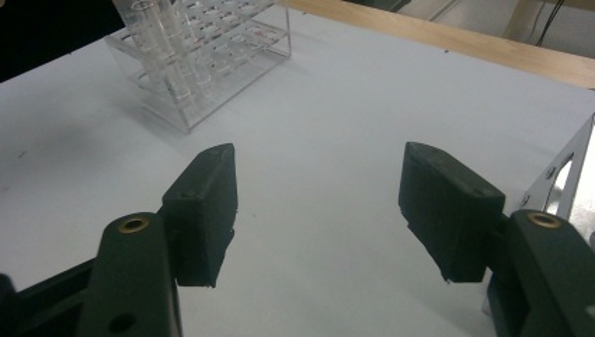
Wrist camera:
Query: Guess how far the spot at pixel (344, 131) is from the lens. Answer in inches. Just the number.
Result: 10.6
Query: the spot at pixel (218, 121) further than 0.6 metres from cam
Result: no
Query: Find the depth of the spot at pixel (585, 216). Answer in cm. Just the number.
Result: 12.5
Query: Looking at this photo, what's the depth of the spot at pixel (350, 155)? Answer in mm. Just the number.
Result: 251
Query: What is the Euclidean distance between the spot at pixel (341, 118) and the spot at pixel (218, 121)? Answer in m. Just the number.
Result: 0.116
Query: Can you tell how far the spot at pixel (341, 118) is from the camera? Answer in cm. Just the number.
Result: 28.0
